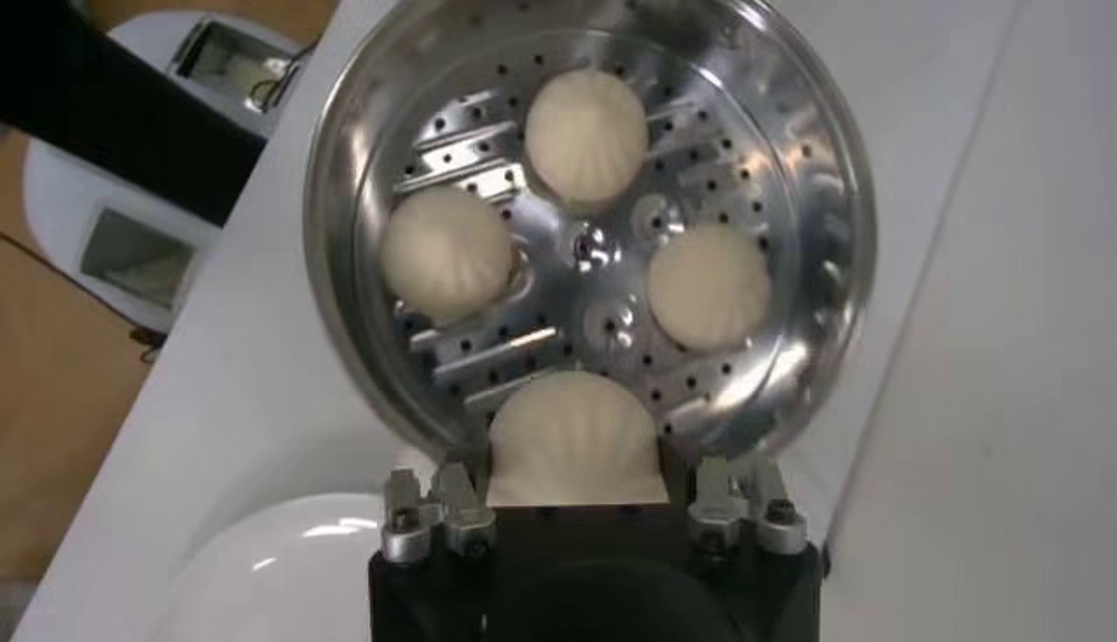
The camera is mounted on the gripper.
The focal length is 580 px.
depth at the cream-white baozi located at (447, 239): 318 mm.
